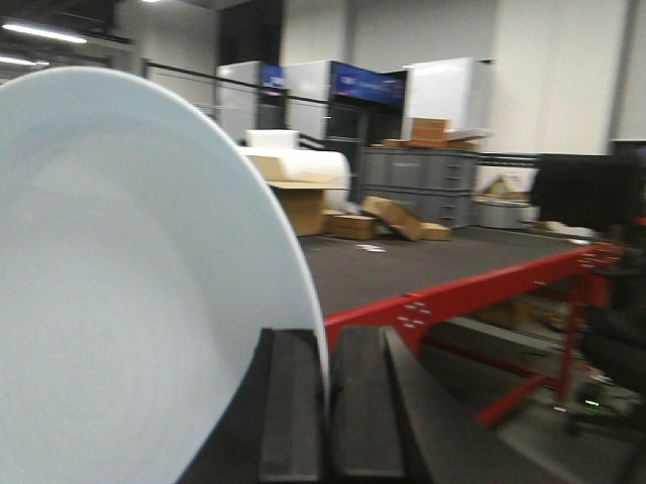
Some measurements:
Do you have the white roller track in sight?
no
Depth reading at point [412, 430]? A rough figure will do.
8 centimetres
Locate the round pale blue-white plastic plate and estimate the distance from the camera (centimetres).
[132, 283], 17 centimetres
